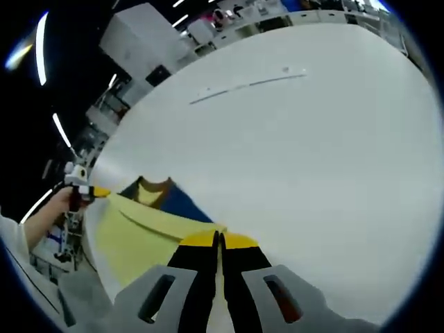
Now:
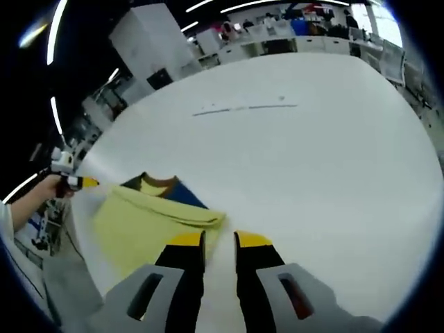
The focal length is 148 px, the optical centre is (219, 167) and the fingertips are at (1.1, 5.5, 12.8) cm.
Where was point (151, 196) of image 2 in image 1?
[144, 205]
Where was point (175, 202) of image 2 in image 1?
[168, 209]
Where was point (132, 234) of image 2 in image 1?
[131, 247]
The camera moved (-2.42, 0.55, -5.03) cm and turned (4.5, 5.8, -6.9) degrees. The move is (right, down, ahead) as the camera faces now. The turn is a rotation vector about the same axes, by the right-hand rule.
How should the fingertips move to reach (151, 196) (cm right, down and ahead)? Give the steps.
Same point in image 1: (144, 205)
Lens distortion: too large to triangulate
Depth by eye ≈ 26.1 cm
Right of the camera ≈ -13.2 cm
Down from the camera ≈ 5.8 cm
From the fingertips = (right, down, depth) - fingertips = (-13.2, 5.8, 26.1) - (1.1, 5.5, 12.8) = (-14.3, 0.3, 13.3) cm
Between the fingers? no
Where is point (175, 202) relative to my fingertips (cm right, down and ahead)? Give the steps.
Same point in image 1: (168, 209)
Lens distortion: small
Corrected for the turn = (168, 209) rotated by (-4.5, -5.8, 6.9) degrees = (143, 216)
Disparity in x = 143 - 175 = -32 px
Pixels from centre = 143 - 219 = -76 px
Depth = (focal length · move right - pixels from centre · move ahead) / disparity = (148 · (-2.42) - (-76) · (-5.03)) / (-32) = (-358.16 - 382.28) / (-32) = -740.44 / (-32) = 23.1 cm
Right of the camera ≈ -7.3 cm
Down from the camera ≈ 5.8 cm
From the fingertips = (right, down, depth) - fingertips = (-7.3, 5.8, 23.1) - (1.1, 5.5, 12.8) = (-8.4, 0.3, 10.3) cm
Between the fingers? no
